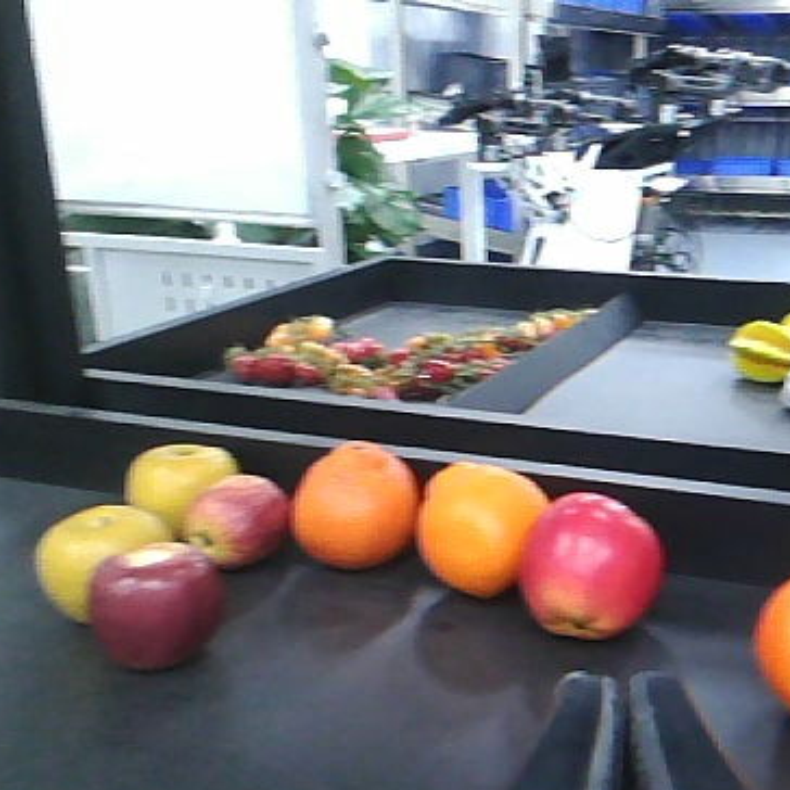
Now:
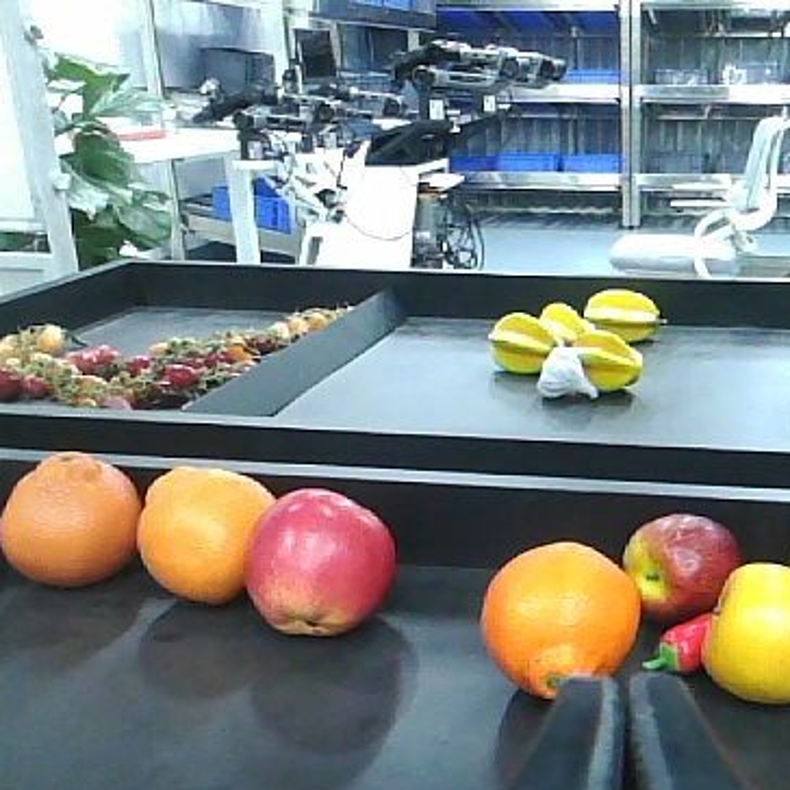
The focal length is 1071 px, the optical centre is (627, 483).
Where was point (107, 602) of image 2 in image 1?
[384, 587]
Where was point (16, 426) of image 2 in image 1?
[295, 411]
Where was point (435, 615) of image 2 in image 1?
[696, 627]
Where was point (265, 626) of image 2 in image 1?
[534, 624]
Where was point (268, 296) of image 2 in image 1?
[512, 295]
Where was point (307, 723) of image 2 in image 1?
hidden
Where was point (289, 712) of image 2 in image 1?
hidden
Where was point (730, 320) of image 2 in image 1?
out of view
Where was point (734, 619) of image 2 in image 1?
out of view
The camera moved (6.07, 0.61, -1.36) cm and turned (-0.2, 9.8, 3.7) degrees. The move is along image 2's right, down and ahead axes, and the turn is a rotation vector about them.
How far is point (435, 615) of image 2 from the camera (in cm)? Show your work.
In image 1: (696, 627)
Lens distortion: small
Without the rotation = (696, 627) rotated by (0.2, -9.8, -3.7) degrees = (522, 625)
Shift in x = 522 - 435 = 87 px
Pixels from centre = 522 - 627 = -105 px
Depth = (focal length * move right - pixels from centre * move ahead) / shift = (1071 * 6.07 - (-105) * (-1.36)) / 87 = (6500.97 - 142.8) / 87 = 6358.17 / 87 = 73.1 cm
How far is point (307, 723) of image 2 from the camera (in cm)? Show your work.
In image 1: hidden, so can't triangulate
Depth by eye ≈ 62.0 cm
